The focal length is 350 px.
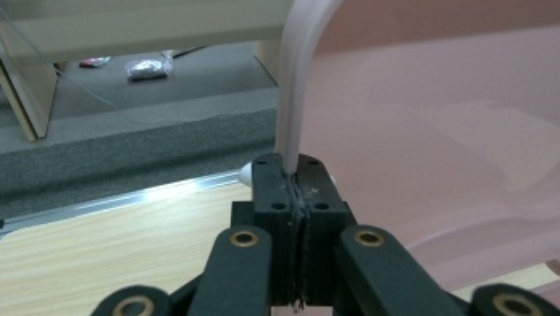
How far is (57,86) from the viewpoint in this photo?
1.729 meters

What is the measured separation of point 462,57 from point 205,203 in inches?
11.69

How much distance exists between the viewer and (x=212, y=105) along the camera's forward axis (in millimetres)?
1696

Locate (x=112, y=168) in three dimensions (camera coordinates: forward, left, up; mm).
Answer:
(1308, 649, -41)

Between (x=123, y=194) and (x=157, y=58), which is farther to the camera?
(x=157, y=58)

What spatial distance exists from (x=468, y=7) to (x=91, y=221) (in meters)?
0.376

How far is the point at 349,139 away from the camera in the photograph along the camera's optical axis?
171 millimetres

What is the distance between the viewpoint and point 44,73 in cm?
155.7

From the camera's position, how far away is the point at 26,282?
30.4cm

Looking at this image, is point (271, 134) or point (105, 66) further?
point (105, 66)

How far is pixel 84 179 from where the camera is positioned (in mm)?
1252

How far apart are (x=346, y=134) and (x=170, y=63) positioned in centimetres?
196.5

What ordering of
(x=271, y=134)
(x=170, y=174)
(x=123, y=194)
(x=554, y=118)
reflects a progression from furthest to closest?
(x=271, y=134) → (x=170, y=174) → (x=123, y=194) → (x=554, y=118)

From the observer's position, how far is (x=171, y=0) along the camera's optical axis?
1.276 metres

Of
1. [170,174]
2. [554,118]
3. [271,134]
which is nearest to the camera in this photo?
[554,118]

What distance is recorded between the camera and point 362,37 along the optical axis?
146mm

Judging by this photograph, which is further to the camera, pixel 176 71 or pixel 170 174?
pixel 176 71

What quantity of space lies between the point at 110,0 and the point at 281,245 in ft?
4.578

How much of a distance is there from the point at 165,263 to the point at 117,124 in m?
1.365

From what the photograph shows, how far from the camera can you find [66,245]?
13.29 inches

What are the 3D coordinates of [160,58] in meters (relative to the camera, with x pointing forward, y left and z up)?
(1.970, 0.689, 0.571)

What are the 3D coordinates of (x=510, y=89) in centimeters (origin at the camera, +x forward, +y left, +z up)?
(19.3, -12.2, 3.6)

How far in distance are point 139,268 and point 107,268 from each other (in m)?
0.031
